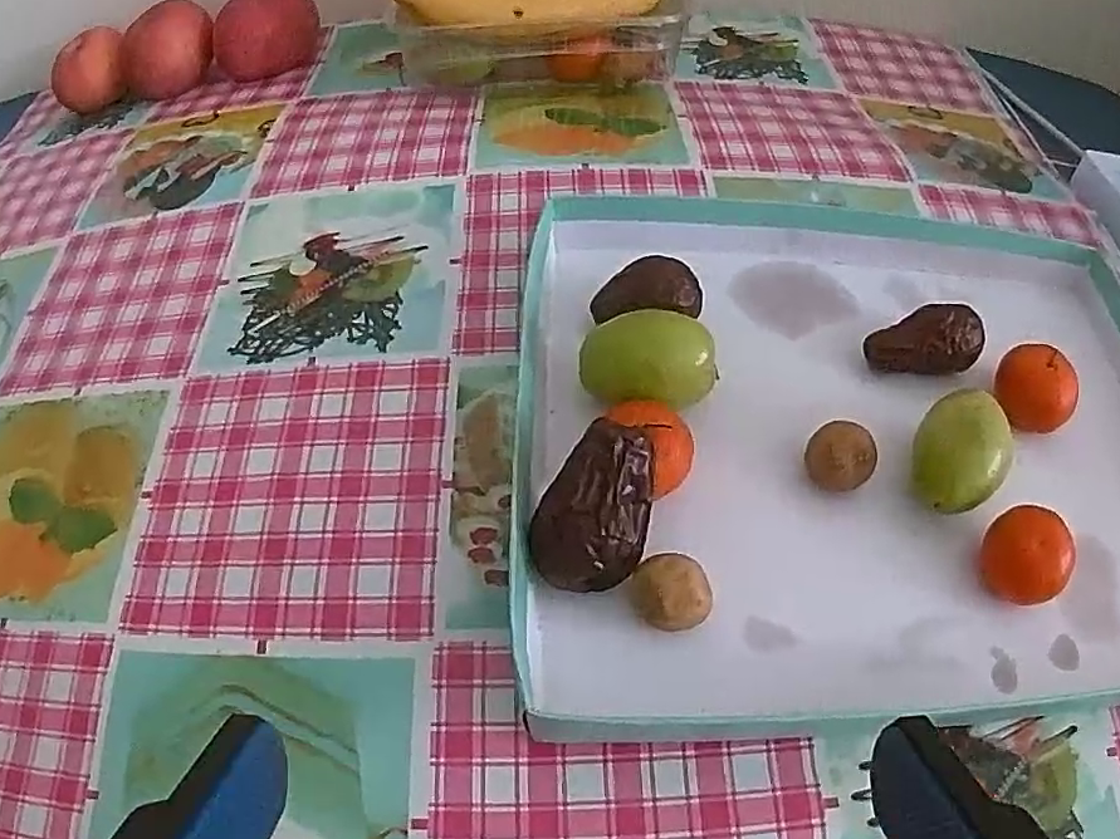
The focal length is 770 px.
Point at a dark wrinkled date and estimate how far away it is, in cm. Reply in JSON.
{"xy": [587, 529], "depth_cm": 23.6}
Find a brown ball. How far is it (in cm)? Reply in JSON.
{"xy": [839, 456], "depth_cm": 26.2}
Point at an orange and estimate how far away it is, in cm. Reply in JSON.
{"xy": [1027, 546], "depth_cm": 23.6}
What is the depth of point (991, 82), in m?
0.469
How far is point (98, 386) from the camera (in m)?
0.314
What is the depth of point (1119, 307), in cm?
31.0
